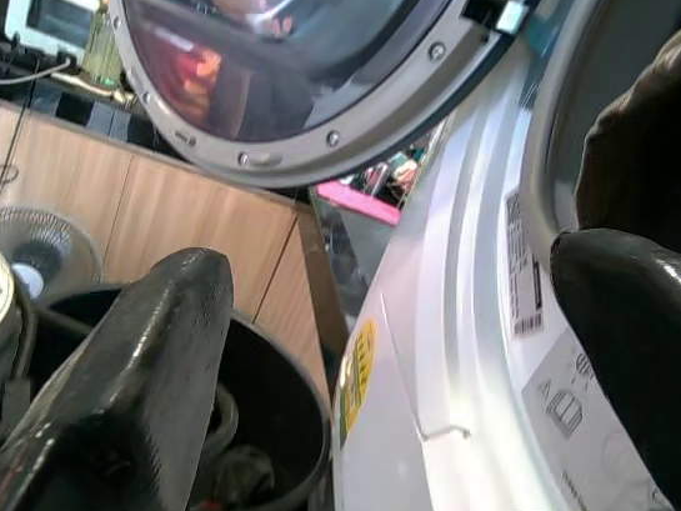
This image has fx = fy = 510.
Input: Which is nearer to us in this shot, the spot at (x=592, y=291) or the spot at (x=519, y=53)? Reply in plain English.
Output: The nearer to the camera, of the spot at (x=592, y=291) and the spot at (x=519, y=53), is the spot at (x=592, y=291).
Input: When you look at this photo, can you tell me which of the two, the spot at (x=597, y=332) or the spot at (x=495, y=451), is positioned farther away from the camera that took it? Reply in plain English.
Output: Seen from the camera, of the spot at (x=597, y=332) and the spot at (x=495, y=451) the further one is the spot at (x=495, y=451).
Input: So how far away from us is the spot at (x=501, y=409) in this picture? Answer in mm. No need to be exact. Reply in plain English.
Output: The scene depth at the spot at (x=501, y=409) is 232mm.
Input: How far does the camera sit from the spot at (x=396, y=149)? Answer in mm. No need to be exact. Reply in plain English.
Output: The spot at (x=396, y=149) is at a depth of 322mm.
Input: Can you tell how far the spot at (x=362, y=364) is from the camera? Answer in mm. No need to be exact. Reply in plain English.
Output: By my estimate, the spot at (x=362, y=364) is 363mm from the camera.
